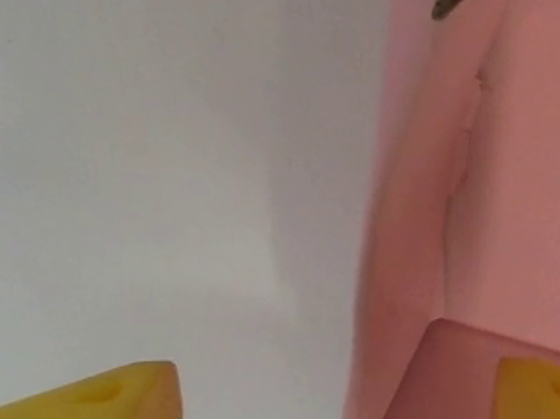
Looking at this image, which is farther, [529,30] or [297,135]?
[297,135]

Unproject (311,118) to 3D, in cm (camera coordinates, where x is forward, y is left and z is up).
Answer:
(13.8, -0.6, 1.9)

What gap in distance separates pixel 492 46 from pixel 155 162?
8.5 cm

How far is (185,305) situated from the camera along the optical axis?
20.1 cm

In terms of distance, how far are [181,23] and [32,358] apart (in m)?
0.17

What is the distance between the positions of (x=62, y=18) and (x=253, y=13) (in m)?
0.05

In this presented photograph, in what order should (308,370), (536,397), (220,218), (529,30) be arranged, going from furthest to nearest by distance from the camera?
(308,370), (220,218), (529,30), (536,397)

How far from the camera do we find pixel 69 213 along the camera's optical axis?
0.628ft

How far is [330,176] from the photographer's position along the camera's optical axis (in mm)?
147

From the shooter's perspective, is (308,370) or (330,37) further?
(308,370)

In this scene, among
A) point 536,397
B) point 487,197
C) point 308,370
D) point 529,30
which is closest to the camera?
point 536,397

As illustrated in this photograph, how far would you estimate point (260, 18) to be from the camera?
12.6cm

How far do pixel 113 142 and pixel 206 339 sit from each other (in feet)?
0.23

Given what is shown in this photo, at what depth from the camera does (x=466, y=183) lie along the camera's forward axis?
0.436ft

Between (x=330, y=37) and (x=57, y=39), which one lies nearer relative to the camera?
(x=330, y=37)

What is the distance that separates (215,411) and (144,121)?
0.383 ft

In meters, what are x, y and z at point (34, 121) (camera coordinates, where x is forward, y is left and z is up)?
(0.172, 0.061, 0.022)

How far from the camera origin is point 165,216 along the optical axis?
0.580 feet

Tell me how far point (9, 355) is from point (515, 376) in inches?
8.88

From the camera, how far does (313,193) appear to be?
0.499 ft

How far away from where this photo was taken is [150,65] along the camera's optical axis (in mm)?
145

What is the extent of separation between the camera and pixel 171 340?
0.709 feet

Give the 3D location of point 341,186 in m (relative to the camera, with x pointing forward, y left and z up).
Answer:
(0.147, -0.013, 0.005)
